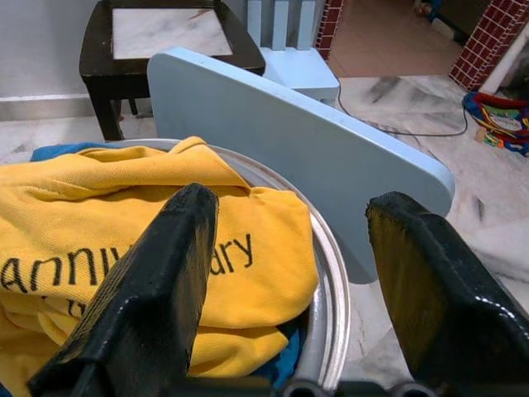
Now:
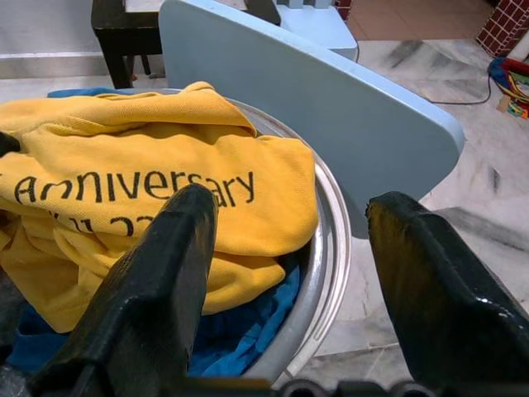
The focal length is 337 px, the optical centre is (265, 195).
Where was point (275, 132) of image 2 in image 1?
[268, 182]
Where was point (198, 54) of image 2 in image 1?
[188, 104]
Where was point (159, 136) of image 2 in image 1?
[153, 198]
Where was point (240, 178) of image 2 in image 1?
[238, 240]
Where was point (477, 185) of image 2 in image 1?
[463, 215]
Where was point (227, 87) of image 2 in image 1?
[217, 136]
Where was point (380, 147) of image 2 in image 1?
[372, 194]
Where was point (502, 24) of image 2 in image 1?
[471, 61]
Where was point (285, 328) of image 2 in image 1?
out of view
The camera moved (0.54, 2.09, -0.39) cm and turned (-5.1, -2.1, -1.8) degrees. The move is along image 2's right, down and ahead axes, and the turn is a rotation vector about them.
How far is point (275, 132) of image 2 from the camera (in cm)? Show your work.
Same point in image 1: (268, 182)
Lens distortion: small
Corrected for the turn = (268, 182) rotated by (5.1, 2.1, 1.8) degrees = (281, 152)
Disparity in y = 152 - 132 = 20 px
Pixels from centre = 152 - 195 = -43 px
Depth = (focal length * move down - pixels from centre * move ahead) / disparity = (337 * 2.09 - (-43) * (-0.39)) / 20 = (704.33 - 16.77) / 20 = 687.56 / 20 = 34.4 cm
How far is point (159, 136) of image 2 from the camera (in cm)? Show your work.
Same point in image 1: (153, 198)
Lens distortion: small
Corrected for the turn = (153, 198) rotated by (5.1, 2.1, 1.8) degrees = (167, 165)
Disparity in y = 165 - 136 = 29 px
Pixels from centre = 165 - 195 = -30 px
Depth = (focal length * move down - pixels from centre * move ahead) / disparity = (337 * 2.09 - (-30) * (-0.39)) / 29 = (704.33 - 11.7) / 29 = 692.63 / 29 = 23.9 cm
